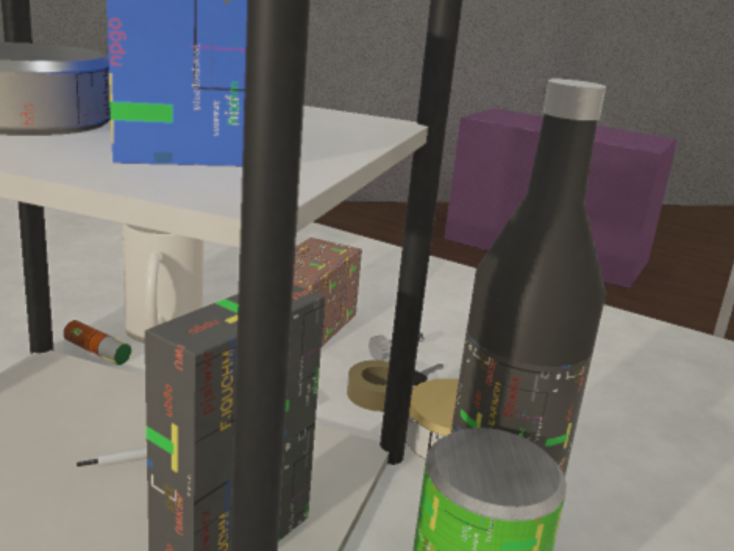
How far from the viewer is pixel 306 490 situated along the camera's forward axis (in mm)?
466

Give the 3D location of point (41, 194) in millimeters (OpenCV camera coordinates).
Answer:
(-128, -32, 280)

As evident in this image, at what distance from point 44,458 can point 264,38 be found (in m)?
0.403

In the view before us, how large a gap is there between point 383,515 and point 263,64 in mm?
366

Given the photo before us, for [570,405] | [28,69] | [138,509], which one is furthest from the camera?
[138,509]

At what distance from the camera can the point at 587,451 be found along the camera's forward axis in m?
0.596

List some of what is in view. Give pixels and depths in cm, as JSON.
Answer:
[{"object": "mug", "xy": [171, 273], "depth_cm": 66.8}, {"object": "battery", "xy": [97, 342], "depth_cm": 65.2}, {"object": "box", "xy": [177, 69], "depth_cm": 30.0}]

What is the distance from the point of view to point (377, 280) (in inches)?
35.08

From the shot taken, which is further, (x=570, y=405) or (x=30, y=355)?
(x=30, y=355)

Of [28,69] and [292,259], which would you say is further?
[28,69]

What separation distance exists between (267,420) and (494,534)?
0.488 feet

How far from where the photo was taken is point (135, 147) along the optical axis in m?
0.309

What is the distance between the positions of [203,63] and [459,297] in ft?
1.977

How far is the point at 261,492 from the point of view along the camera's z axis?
285 mm

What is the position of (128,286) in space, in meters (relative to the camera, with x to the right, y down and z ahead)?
(-0.225, 0.010, 0.680)

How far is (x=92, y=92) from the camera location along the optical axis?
35.3cm

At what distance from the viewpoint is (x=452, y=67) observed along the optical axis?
0.447 m

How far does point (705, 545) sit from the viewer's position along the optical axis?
506mm
